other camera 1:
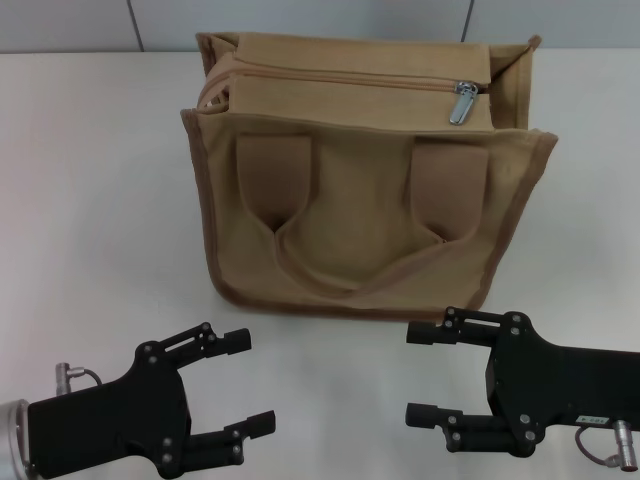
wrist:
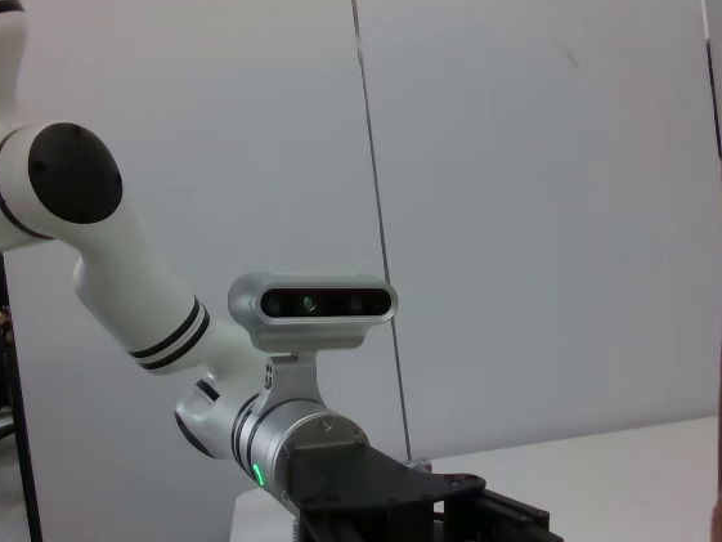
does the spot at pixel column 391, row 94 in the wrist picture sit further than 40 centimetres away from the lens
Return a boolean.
True
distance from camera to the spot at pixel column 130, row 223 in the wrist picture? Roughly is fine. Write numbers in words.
Forty-six centimetres.
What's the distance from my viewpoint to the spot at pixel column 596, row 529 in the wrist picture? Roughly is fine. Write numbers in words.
Sixty-eight centimetres.
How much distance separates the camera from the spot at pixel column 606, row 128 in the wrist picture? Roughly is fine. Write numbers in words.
Eighty-nine centimetres.
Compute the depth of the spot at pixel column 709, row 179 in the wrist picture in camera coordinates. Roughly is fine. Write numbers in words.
Ninety-one centimetres.
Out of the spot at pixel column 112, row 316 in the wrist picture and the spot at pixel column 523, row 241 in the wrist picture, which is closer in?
The spot at pixel column 112, row 316 in the wrist picture.
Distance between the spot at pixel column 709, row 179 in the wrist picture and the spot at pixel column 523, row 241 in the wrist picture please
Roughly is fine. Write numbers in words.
Twenty-three centimetres.
